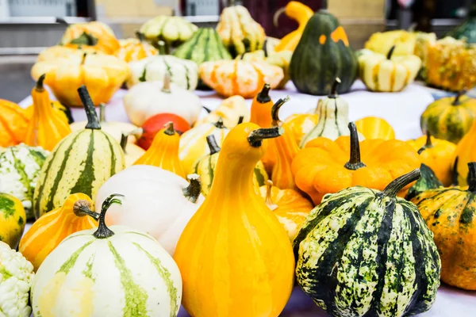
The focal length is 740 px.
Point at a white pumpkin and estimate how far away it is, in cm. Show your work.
Location: (152, 202)
Edges: (101, 187), (193, 214)
Size in the image = sqrt((193 - 101)^2 + (214 - 187)^2) = 96 px
True size: about 9.4 cm
Depth = focal length * true size / size in the image = 740 * 9.4 / 96 = 72.5 cm
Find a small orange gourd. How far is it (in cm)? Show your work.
Location: (45, 120)
Edges: (40, 76), (49, 150)
Size in the image = sqrt((49 - 40)^2 + (150 - 76)^2) = 75 px
True size: about 10.1 cm
Depth = focal length * true size / size in the image = 740 * 10.1 / 75 = 99.7 cm
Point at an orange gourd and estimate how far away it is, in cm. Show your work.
Location: (57, 227)
Edges: (23, 255), (91, 200)
Size in the image = sqrt((91 - 23)^2 + (255 - 200)^2) = 87 px
True size: about 8.4 cm
Depth = focal length * true size / size in the image = 740 * 8.4 / 87 = 71.4 cm
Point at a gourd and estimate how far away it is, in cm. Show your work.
Location: (78, 162)
Edges: (36, 218), (101, 131)
Size in the image = sqrt((101 - 36)^2 + (218 - 131)^2) = 109 px
True size: about 12.0 cm
Depth = focal length * true size / size in the image = 740 * 12.0 / 109 = 81.5 cm
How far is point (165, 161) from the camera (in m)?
0.849
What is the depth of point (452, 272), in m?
0.741
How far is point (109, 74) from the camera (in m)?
1.303
